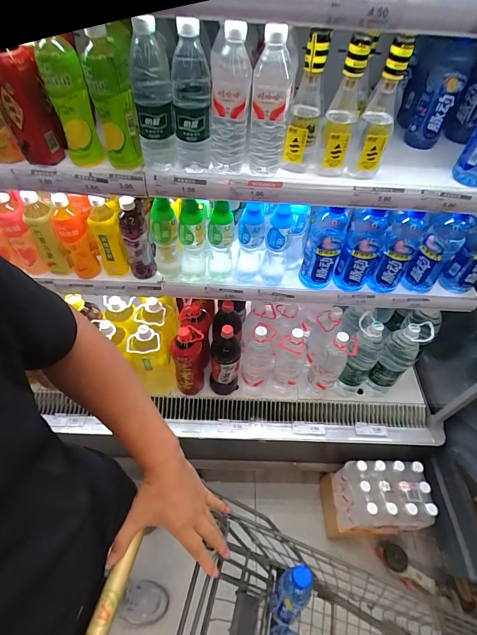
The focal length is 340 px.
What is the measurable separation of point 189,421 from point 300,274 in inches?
23.00

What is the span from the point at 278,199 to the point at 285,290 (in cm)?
29.1

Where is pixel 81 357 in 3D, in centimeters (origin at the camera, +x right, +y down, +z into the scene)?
(-20.6, 5.3, 44.4)

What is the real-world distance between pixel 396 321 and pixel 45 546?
1128 millimetres

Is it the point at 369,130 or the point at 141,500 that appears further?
the point at 369,130

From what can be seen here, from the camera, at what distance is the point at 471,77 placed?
0.704 metres

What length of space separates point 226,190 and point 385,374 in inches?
29.31

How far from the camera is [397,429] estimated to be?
3.662 ft

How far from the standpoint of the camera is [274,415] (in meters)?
1.167

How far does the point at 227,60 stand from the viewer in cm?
55.2

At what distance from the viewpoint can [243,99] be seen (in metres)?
0.569

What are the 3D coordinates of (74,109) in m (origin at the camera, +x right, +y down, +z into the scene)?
(-0.291, -0.370, 0.601)

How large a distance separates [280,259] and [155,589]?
1175mm

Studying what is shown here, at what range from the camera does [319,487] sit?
141.0 centimetres

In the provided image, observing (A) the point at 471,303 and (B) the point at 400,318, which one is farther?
(B) the point at 400,318

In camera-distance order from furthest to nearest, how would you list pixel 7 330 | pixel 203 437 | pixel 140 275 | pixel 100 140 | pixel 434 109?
pixel 203 437 > pixel 140 275 > pixel 434 109 > pixel 100 140 > pixel 7 330

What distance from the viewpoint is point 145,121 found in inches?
23.01

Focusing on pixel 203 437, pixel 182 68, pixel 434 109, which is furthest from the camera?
pixel 203 437

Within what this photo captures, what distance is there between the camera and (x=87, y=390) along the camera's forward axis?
450 millimetres

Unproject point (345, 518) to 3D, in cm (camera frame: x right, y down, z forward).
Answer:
(35.1, 66.0, 111.1)

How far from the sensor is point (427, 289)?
2.985 ft

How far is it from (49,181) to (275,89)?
0.451 m

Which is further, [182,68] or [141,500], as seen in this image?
[182,68]
